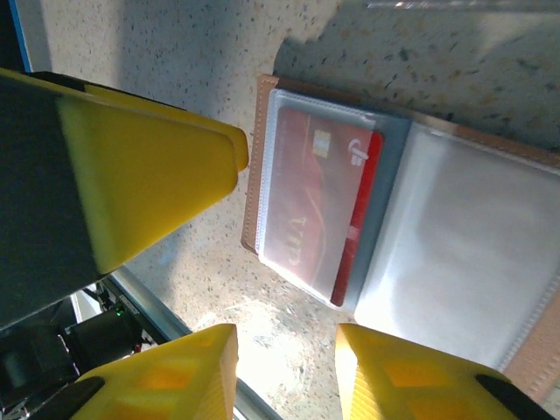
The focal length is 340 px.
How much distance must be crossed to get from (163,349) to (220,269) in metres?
0.187

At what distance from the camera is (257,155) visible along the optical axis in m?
0.197

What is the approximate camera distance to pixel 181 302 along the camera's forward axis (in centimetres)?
32.6

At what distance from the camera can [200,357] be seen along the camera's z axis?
2.79 inches

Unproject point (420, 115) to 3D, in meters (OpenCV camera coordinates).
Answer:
(0.052, -0.037, 0.127)

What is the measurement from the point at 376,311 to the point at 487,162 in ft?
0.263

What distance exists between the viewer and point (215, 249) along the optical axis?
0.258 meters

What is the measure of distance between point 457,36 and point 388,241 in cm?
7.8

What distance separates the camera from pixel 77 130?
61mm

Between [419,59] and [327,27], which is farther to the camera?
[327,27]

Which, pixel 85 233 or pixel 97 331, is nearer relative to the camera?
pixel 85 233

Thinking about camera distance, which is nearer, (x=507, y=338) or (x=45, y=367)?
(x=507, y=338)

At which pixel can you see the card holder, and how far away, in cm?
(455,227), 11.9 cm

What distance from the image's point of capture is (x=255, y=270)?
23.1 cm

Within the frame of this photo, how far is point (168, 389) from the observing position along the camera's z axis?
61mm

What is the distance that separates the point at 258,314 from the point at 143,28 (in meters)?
0.221

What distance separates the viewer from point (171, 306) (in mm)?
345

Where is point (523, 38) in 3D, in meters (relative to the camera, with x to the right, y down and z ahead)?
(0.073, -0.053, 0.103)
